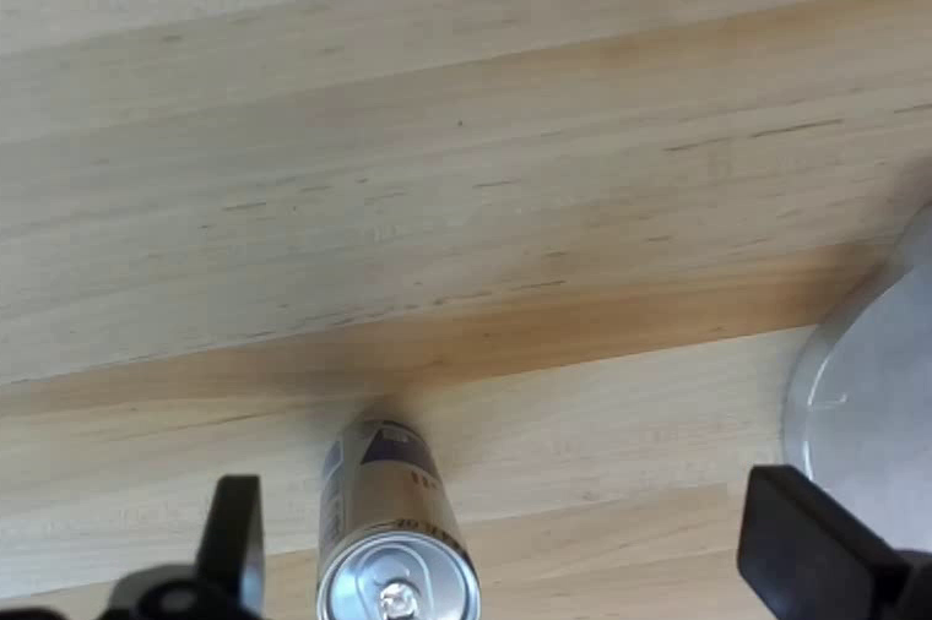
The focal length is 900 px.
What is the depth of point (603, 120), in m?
0.367
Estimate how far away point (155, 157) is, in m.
0.371
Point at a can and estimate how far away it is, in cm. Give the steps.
Position in the image: (399, 578)
Edges: (319, 544), (466, 550)
Apparent size = sqrt((466 - 319)^2 + (550 - 544)^2) = 147 px
Physical size ≈ 4.8 cm
Depth = focal length * physical size / apparent size = 900 * 4.8 / 147 = 29.4 cm
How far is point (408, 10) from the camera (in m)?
0.357
